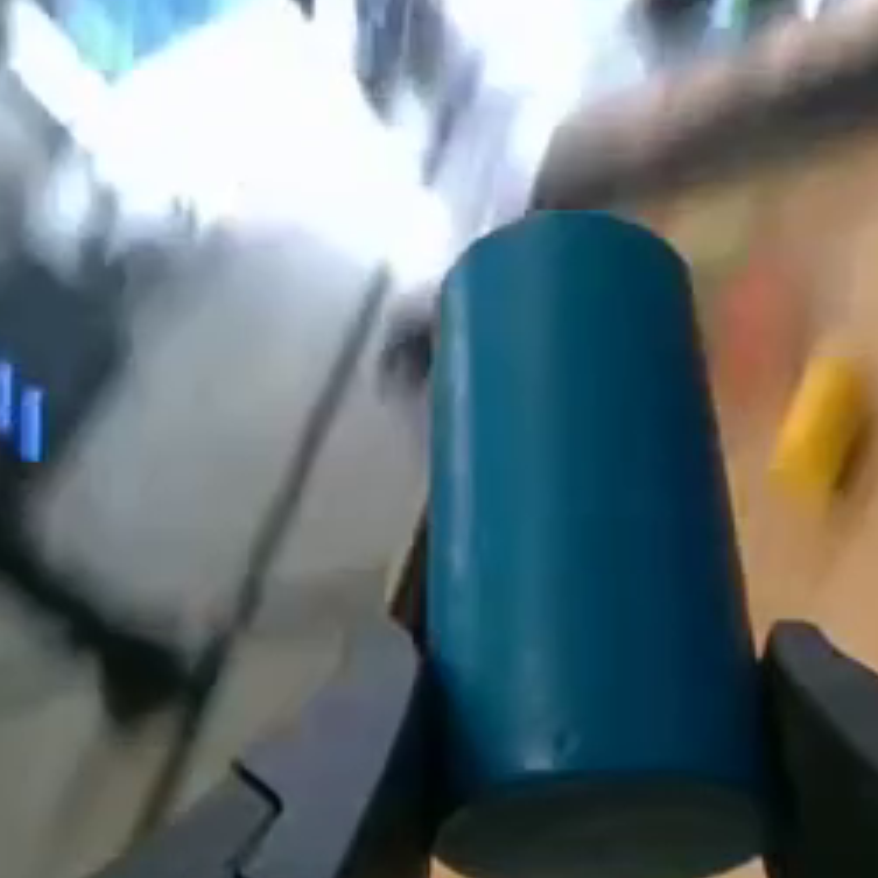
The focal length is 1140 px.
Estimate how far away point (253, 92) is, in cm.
337.8
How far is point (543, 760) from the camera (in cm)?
8.4
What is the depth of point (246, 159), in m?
3.418
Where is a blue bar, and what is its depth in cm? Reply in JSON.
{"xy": [29, 404], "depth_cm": 287.7}
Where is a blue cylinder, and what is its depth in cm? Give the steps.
Pixel: (589, 610)
Endpoints: (427, 560), (731, 545)
Apparent span = √((731 − 427)² + (560 − 545)²) = 304 px
True span ≈ 2.6 cm
Distance = focal length × true span ÷ apparent span = 1140 × 2.6 ÷ 304 = 9.8 cm
